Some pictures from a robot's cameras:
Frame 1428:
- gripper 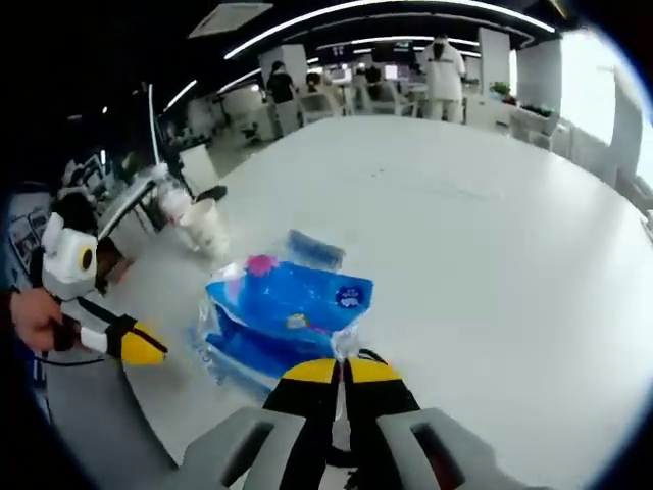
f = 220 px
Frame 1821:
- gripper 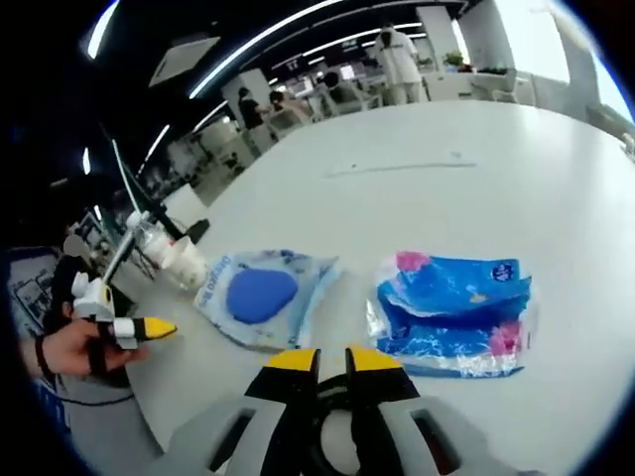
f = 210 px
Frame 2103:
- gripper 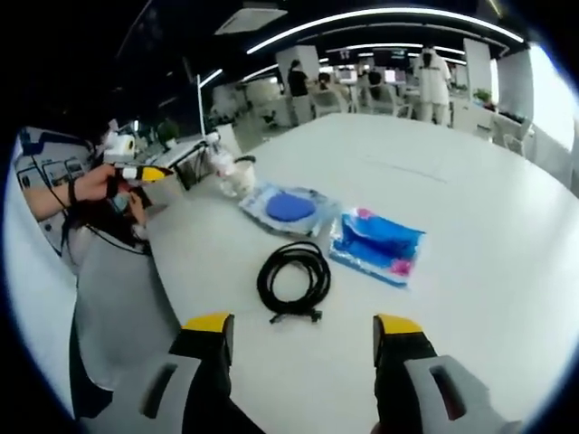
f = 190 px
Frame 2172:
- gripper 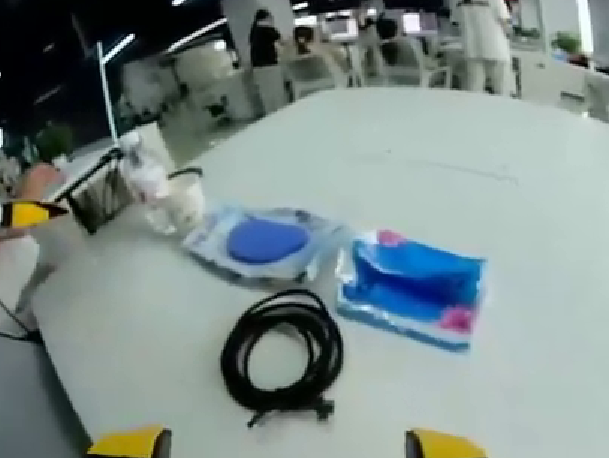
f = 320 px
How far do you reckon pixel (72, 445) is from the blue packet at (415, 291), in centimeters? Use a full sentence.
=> The 3D distance between pixel (72, 445) and the blue packet at (415, 291) comes to 38.4 centimeters.
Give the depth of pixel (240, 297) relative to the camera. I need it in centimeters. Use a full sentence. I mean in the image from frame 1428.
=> The distance from the camera to pixel (240, 297) is 14.6 centimeters.
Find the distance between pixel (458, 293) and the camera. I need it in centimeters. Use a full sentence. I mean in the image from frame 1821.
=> In camera coordinates, pixel (458, 293) has a depth of 14.6 centimeters.
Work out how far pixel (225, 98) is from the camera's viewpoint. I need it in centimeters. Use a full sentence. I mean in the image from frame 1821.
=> The camera sees pixel (225, 98) at a depth of 321.0 centimeters.
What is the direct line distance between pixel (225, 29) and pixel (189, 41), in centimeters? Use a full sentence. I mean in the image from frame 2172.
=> From pixel (225, 29) to pixel (189, 41) it is 59.5 centimeters.
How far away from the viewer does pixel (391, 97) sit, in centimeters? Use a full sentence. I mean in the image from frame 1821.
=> The camera sees pixel (391, 97) at a depth of 205.9 centimeters.
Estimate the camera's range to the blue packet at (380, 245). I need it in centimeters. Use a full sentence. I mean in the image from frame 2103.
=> Looking through the camera, the blue packet at (380, 245) is about 25.7 centimeters away.
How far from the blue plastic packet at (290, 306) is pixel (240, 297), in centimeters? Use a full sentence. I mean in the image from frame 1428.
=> The distance of pixel (240, 297) from the blue plastic packet at (290, 306) is about 4.2 centimeters.
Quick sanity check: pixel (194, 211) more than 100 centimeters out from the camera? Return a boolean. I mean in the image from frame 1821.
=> True
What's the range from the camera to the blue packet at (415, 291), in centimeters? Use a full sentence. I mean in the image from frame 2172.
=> The photo places the blue packet at (415, 291) at a depth of 26.6 centimeters.
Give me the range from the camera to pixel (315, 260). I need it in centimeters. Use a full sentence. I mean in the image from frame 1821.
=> Pixel (315, 260) lies at roughly 24.1 centimeters from the camera.
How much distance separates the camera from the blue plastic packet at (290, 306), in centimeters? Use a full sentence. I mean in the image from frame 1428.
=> The distance between the lens and the blue plastic packet at (290, 306) is 13.6 centimeters.
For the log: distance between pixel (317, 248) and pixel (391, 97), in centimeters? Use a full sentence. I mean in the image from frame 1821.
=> Between pixel (317, 248) and pixel (391, 97), the distance is 271.3 centimeters.
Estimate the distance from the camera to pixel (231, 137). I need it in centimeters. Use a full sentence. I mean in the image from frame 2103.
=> Pixel (231, 137) appears at a camera distance of 183.2 centimeters.
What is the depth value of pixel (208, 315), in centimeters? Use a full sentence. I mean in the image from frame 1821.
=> The distance from the camera to pixel (208, 315) comes out to 24.4 centimeters.
